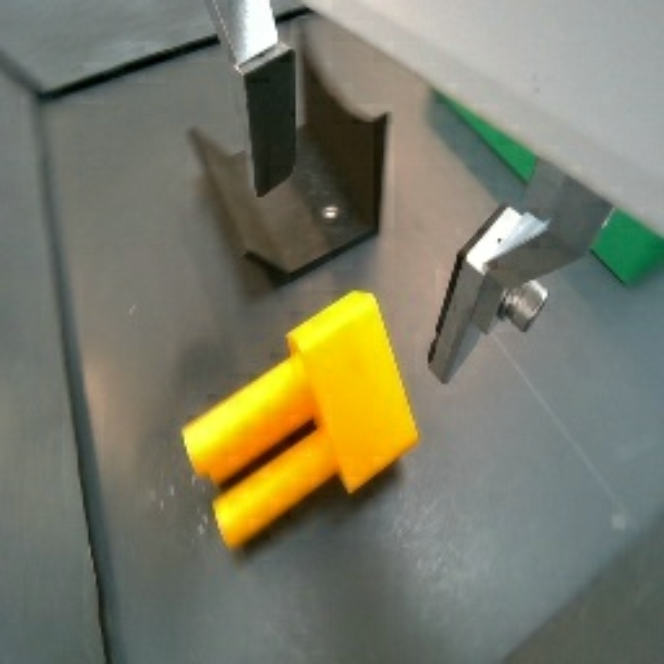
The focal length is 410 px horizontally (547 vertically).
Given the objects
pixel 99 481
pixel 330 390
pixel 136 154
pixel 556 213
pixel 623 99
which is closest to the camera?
pixel 623 99

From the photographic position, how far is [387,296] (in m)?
0.282

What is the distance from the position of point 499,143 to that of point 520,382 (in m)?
0.176

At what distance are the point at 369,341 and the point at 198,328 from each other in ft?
0.440

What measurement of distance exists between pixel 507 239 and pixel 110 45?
1.529 ft

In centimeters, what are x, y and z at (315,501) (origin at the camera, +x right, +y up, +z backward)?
(-0.5, -6.7, -21.8)

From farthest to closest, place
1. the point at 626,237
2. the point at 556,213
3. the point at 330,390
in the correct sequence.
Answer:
1. the point at 626,237
2. the point at 330,390
3. the point at 556,213

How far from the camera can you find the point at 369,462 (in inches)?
7.74

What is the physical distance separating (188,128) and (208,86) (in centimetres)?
5.7

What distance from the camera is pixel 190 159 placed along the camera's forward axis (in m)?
0.361

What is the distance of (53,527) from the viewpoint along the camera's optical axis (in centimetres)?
19.4

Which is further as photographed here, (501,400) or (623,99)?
(501,400)

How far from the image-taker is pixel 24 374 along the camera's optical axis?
22.9cm

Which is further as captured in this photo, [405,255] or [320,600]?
[405,255]

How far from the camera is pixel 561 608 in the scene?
191 mm

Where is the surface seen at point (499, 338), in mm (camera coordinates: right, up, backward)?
(114, -2, -263)

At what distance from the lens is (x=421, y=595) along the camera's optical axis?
19.5 centimetres

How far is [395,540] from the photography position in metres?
0.207

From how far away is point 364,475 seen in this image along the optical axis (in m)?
0.197

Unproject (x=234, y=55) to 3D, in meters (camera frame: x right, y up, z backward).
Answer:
(-0.032, 0.074, -0.143)

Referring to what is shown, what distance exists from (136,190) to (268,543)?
0.255 metres

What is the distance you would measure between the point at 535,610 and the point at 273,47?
0.720 ft

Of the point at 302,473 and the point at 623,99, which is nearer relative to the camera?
the point at 623,99
